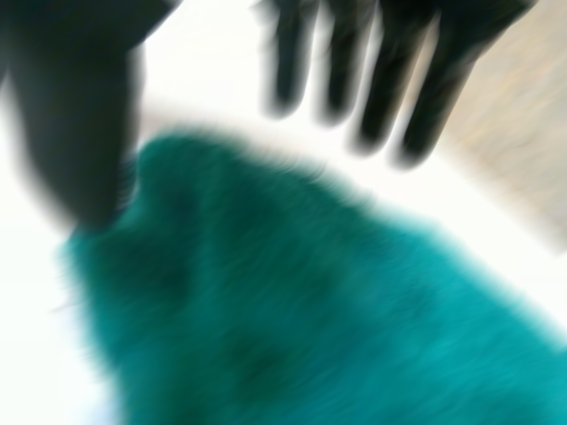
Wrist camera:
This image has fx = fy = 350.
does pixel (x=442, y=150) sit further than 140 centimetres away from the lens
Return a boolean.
false

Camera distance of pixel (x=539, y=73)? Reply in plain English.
Along the camera's viewing axis, pixel (x=539, y=73) is 60.7 centimetres out.

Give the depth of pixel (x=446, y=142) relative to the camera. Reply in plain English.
Pixel (x=446, y=142) lies at roughly 73.9 centimetres from the camera.

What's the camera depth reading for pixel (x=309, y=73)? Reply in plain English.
The depth of pixel (x=309, y=73) is 66.1 centimetres.

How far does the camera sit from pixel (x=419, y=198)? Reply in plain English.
Relative to the camera, pixel (x=419, y=198) sits at a depth of 42.2 centimetres.

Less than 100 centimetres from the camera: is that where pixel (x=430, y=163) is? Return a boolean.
true

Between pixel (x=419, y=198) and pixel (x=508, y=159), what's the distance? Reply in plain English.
Measured in 3D, the distance from pixel (x=419, y=198) to pixel (x=508, y=159) is 33.9 centimetres.

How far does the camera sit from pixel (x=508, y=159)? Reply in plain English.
The z-distance from the camera to pixel (x=508, y=159) is 63.5 centimetres.

